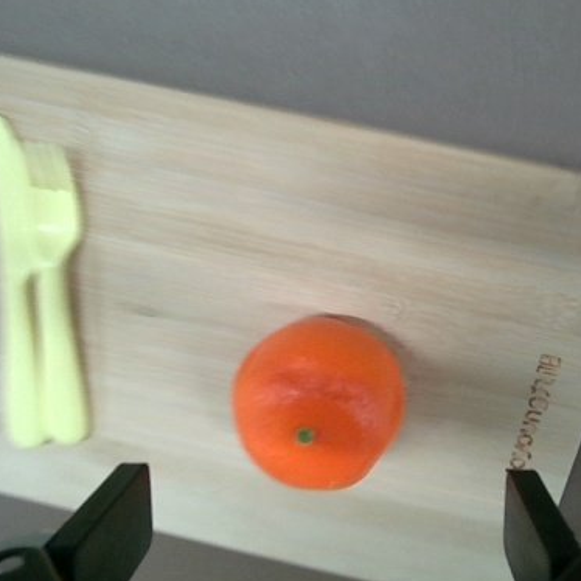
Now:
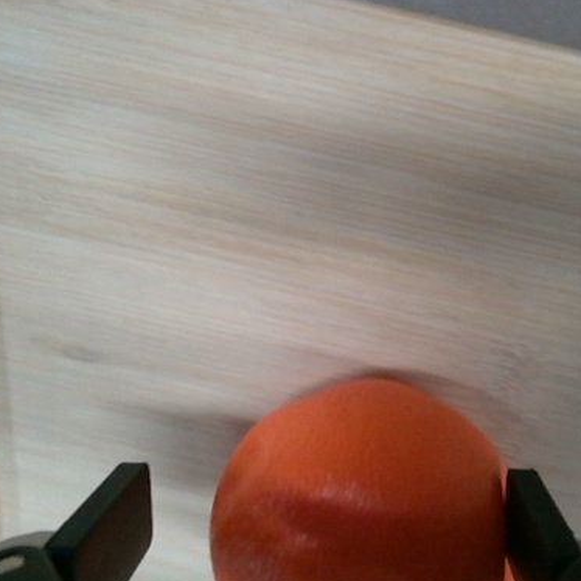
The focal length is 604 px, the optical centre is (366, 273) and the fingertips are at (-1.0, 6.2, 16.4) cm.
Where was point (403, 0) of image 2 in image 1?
[324, 111]
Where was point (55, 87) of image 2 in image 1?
[138, 161]
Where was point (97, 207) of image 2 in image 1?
[159, 225]
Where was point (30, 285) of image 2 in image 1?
[120, 271]
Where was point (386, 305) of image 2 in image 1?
[321, 278]
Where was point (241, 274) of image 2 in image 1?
[240, 262]
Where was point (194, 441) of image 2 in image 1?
[214, 365]
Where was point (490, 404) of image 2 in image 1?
[385, 336]
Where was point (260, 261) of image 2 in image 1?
[250, 255]
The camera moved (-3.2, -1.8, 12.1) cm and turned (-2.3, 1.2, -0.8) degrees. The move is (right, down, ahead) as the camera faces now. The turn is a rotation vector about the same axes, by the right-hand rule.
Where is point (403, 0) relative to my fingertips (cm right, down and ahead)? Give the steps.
Match in image 1: (324, 111)
Lens distortion: small
Without the rotation = (324, 111) rotated by (2.3, -1.2, 0.8) degrees = (313, 84)
Shift in x = 313 - 403 = -90 px
Pixels from centre = 313 - 366 = -53 px
Depth = (focal length * move right - pixels from centre * move ahead) / shift = (604 * (-3.2) - (-53) * 12.1) / (-90) = (-1932.8 - (-641.3)) / (-90) = -1291.5 / (-90) = 14.3 cm
Right of the camera = (x - centre x) * depth / focal length = (403 - 366) * 14.3 / 604 = 0.9 cm
Down from the camera = (y - centre y) * depth / focal length = (0 - 273) * 14.3 / 604 = -6.5 cm
From the fingertips = (right, down, depth) - fingertips = (0.9, -6.5, 14.3) - (-1.0, 6.2, 16.4) = (1.9, -12.7, -2.1) cm
Is that point where the fingertips would close? no
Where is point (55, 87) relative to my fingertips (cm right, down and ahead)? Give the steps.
Match in image 1: (138, 161)
Lens distortion: small
Without the rotation = (138, 161) rotated by (2.3, -1.2, 0.8) degrees = (123, 131)
Shift in x = 123 - 55 = 68 px
Pixels from centre = 123 - 366 = -243 px
Depth = (focal length * move right - pixels from centre * move ahead) / shift = (604 * (-3.2) - (-243) * 12.1) / 68 = (-1932.8 - (-2940.3)) / 68 = 1007.5 / 68 = 14.8 cm
Right of the camera = (x - centre x) * depth / focal length = (55 - 366) * 14.8 / 604 = -7.6 cm
Down from the camera = (y - centre y) * depth / focal length = (87 - 273) * 14.8 / 604 = -4.6 cm
From the fingertips = (right, down, depth) - fingertips = (-7.6, -4.6, 14.8) - (-1.0, 6.2, 16.4) = (-6.6, -10.8, -1.6) cm
Is that point where the fingertips would close? no
